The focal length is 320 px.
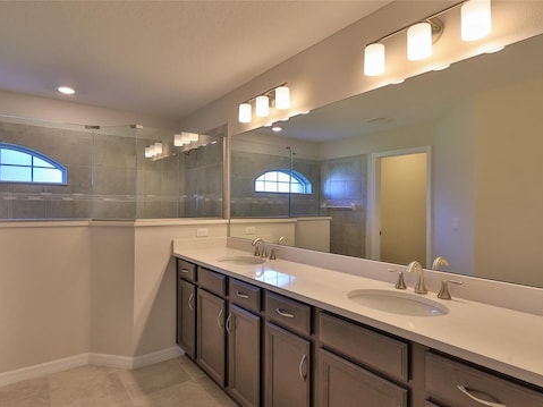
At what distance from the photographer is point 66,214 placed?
2822 mm

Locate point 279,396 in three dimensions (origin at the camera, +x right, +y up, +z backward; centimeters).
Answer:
(4, -101, -170)

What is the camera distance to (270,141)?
2.81 meters

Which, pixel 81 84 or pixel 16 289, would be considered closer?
pixel 16 289

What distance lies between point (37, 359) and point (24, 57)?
2.37 meters

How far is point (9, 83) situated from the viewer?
2.85 m

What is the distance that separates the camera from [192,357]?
2.61m

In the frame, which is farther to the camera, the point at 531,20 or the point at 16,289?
the point at 16,289

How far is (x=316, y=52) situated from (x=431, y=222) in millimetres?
1395

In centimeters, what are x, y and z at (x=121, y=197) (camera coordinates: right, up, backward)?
(-141, 5, -295)

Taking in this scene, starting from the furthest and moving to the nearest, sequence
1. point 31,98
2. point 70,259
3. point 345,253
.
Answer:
point 31,98, point 70,259, point 345,253

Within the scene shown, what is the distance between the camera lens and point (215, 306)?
225cm

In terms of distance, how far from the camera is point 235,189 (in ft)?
10.5

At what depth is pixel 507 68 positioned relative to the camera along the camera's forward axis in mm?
1435

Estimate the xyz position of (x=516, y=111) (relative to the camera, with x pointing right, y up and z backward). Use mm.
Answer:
(999, 377, -1391)

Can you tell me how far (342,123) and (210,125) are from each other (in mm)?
1862

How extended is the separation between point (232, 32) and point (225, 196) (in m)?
1.60

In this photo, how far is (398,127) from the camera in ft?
6.15

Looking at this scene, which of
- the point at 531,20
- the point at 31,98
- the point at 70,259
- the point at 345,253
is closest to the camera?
the point at 531,20

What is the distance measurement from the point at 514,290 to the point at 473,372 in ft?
1.91

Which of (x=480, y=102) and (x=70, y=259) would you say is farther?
(x=70, y=259)

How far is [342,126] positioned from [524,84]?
0.97m

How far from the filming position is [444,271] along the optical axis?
1623 millimetres
